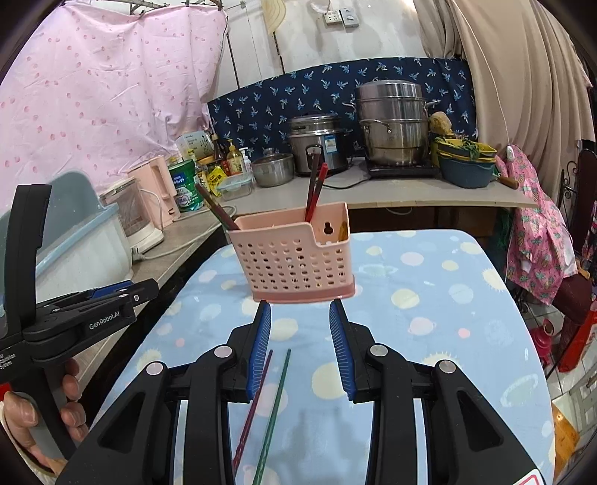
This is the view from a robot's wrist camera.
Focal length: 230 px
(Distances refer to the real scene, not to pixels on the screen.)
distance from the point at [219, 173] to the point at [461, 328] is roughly 108.8 cm
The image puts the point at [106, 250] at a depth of 36.2 cm.
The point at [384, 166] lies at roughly 77.5 cm from the camera.
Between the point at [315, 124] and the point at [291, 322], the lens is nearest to the point at [291, 322].
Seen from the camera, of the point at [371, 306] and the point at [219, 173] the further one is the point at [219, 173].
